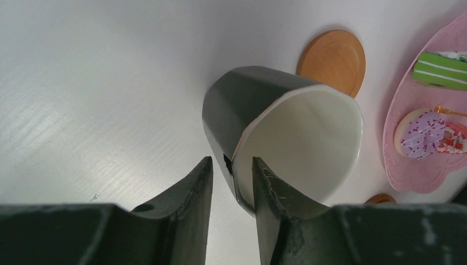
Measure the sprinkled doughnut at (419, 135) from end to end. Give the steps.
Actual span: about 6.5 cm
Edge pixels: (409, 157), (430, 110)
Span in pixels = sqrt((430 - 409)^2 + (157 - 110)^2) = 51 px
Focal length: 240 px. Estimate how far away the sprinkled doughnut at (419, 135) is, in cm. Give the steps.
Depth = focal length * actual span / span in pixels = 240 * 6.5 / 51 = 30.6 cm
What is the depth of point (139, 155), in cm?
20.9
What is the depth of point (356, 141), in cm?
13.8
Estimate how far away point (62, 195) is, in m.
0.196
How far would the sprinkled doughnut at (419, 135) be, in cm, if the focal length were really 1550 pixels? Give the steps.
Depth = focal length * actual span / span in pixels = 1550 * 6.5 / 51 = 197.5 cm
